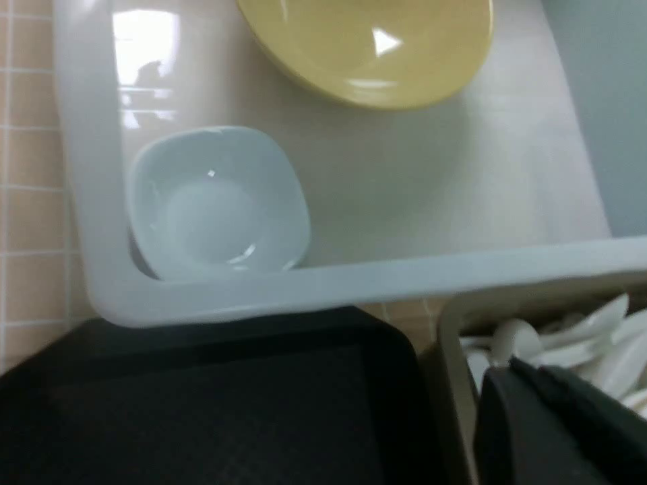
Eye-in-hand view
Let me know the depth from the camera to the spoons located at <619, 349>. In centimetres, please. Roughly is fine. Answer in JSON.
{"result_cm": 44}
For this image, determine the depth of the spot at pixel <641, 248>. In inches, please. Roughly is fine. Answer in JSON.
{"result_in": 16}
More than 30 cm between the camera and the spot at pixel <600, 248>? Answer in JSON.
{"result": true}
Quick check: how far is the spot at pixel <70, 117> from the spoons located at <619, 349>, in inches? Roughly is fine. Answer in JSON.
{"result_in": 15}
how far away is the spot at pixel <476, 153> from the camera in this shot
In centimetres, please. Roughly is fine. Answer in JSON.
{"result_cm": 57}
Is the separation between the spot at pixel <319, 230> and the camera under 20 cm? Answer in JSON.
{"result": false}
